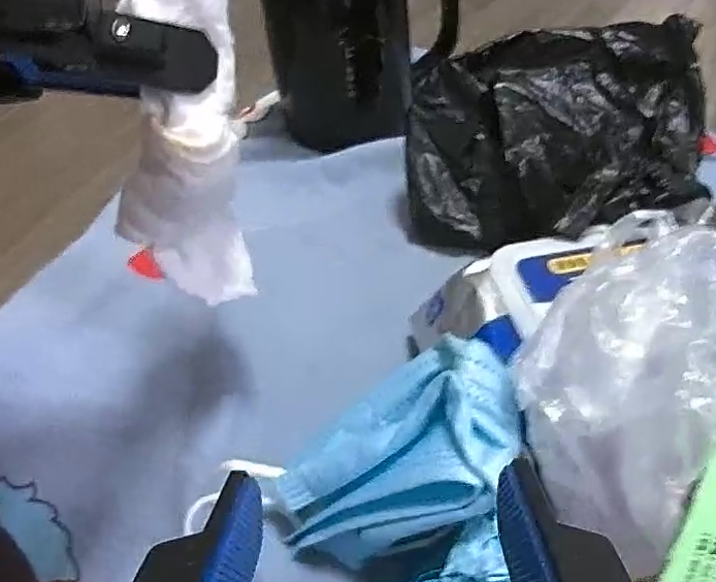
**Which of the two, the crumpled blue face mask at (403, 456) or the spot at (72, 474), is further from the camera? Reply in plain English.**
The farther one is the spot at (72, 474).

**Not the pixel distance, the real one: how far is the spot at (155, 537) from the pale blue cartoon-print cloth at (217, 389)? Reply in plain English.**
Close to 6.7 centimeters.

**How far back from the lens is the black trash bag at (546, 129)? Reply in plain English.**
Maybe 26.8 centimeters.

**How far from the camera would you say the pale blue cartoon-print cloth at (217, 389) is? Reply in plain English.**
The camera is 25.1 centimeters from the pale blue cartoon-print cloth at (217, 389).

